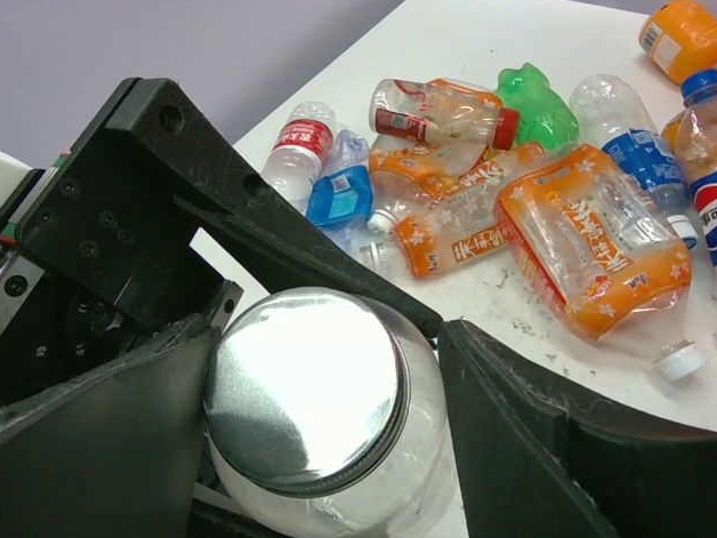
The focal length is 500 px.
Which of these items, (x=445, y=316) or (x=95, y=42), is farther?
(x=95, y=42)

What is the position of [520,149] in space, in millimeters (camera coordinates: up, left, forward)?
(118, -158, 493)

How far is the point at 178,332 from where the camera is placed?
0.124 m

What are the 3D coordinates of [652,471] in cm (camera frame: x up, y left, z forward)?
(-2.1, -3.0, 5.2)

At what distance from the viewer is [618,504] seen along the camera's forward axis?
58 millimetres

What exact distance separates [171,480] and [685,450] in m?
0.097

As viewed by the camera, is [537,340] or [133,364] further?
[537,340]

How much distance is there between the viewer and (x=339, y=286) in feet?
0.520

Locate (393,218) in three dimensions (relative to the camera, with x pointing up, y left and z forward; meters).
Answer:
(0.052, -0.035, 0.511)

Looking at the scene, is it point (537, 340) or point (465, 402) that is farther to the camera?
point (537, 340)

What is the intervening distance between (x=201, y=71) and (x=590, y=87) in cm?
47.2

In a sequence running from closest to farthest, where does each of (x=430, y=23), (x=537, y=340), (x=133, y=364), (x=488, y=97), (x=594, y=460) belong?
1. (x=594, y=460)
2. (x=133, y=364)
3. (x=537, y=340)
4. (x=488, y=97)
5. (x=430, y=23)

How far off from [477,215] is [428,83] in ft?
0.502

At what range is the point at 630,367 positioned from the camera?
15.90 inches

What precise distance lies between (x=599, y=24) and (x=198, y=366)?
72.4cm

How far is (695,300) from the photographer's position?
423mm

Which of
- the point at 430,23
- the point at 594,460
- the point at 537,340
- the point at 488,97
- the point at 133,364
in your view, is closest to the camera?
the point at 594,460

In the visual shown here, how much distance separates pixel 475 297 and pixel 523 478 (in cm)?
39.3

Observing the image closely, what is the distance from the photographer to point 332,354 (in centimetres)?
12.2

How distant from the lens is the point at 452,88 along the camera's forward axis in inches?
21.26

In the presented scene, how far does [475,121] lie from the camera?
1.617 ft

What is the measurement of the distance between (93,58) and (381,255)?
1.299ft

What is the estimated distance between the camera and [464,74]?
0.659m
